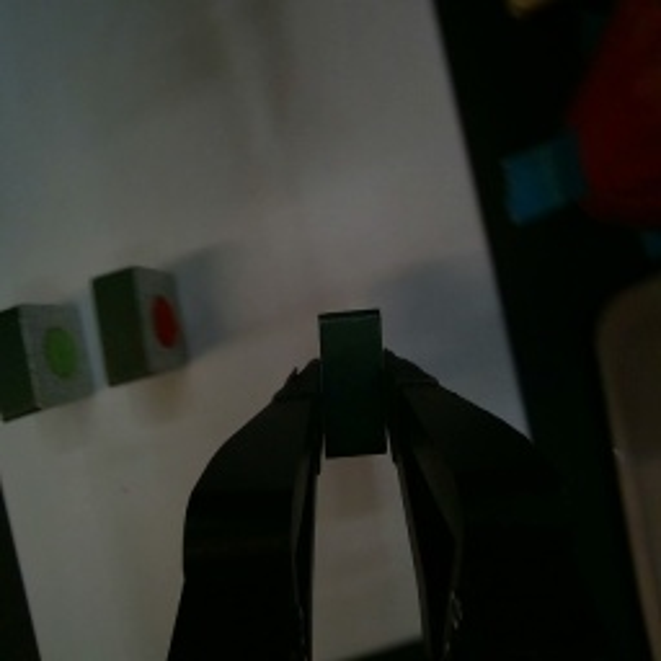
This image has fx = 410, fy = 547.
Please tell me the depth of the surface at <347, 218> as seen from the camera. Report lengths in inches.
8.0 in
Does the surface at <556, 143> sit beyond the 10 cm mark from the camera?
Yes
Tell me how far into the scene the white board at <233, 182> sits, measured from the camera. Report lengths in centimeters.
20.7 cm
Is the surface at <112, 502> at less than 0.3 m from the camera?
Yes
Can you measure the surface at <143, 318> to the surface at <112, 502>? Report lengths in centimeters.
8.9 cm
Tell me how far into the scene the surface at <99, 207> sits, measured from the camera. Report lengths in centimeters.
21.5 cm
